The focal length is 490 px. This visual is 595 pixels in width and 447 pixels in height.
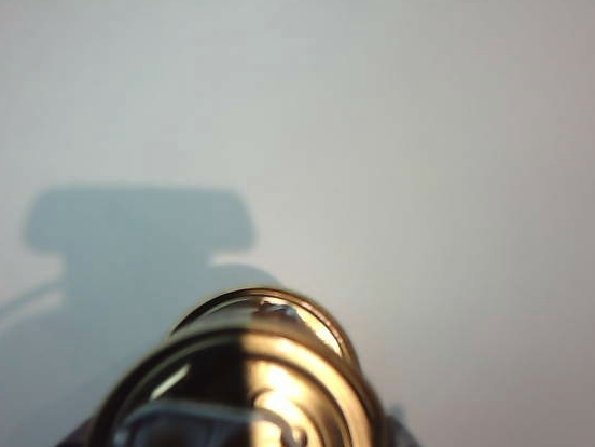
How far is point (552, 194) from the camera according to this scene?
220 mm

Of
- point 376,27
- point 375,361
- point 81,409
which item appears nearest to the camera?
point 81,409

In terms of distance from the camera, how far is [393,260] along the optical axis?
20.4cm

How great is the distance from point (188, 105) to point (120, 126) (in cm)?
2.8

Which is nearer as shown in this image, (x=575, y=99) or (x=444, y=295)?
(x=444, y=295)

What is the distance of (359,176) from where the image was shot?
0.679ft

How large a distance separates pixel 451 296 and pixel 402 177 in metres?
0.054

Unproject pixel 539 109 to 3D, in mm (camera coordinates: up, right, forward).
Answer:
(51, 109, 226)

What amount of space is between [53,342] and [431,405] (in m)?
0.148

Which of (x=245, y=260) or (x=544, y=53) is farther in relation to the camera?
(x=544, y=53)

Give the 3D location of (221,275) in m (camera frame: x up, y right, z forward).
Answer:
(-0.021, -0.030, 0.191)

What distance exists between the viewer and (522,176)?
0.219 meters

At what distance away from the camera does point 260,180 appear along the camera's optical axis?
200 millimetres

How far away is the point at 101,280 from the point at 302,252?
78mm

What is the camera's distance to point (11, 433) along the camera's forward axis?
0.562 ft

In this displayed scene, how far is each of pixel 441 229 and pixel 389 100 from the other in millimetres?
60

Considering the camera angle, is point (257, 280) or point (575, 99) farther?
point (575, 99)

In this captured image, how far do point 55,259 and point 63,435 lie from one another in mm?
64

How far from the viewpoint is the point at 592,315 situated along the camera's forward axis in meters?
0.215

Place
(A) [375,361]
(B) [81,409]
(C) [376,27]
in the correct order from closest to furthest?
(B) [81,409] < (A) [375,361] < (C) [376,27]

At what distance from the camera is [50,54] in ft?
0.634

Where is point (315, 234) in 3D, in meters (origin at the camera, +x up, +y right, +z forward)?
(-0.005, 0.007, 0.200)

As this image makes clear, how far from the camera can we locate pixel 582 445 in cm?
20.6
